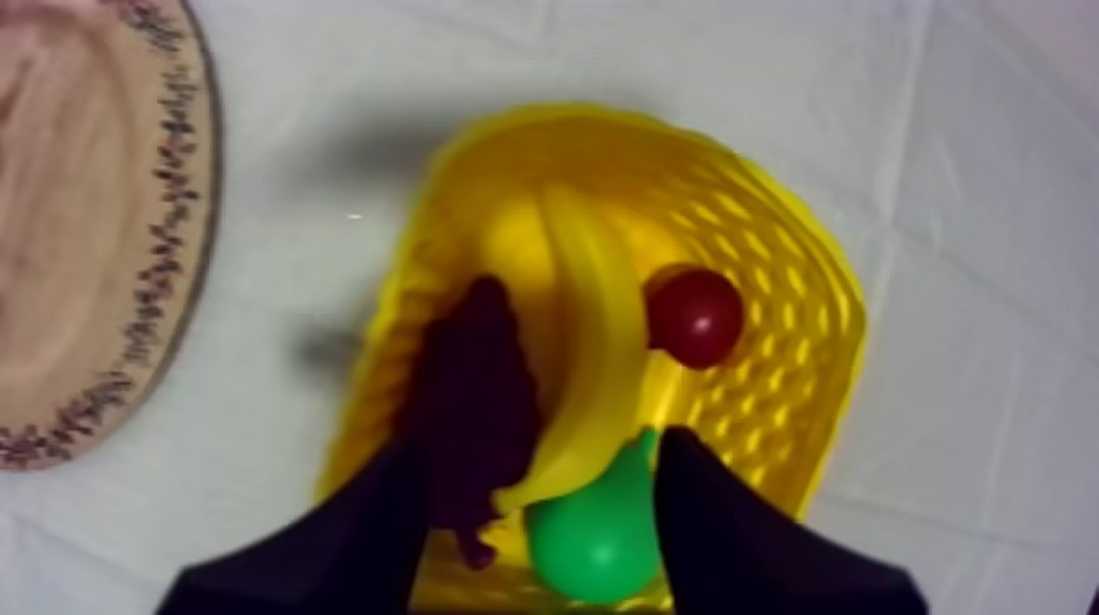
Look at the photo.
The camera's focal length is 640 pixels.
Q: Moving your eyes upward from the bottom of the picture, which do you hit first: the banana or the green pear?
A: The green pear.
Q: If you scatter-plot the objects' pixel coordinates on matplotlib's default y-up axes without inverting them, which of the banana or the green pear is plotted lower?
A: The banana.
Q: Would turning the camera left swing it away from or toward the yellow basket at 787,278?
A: Away from.
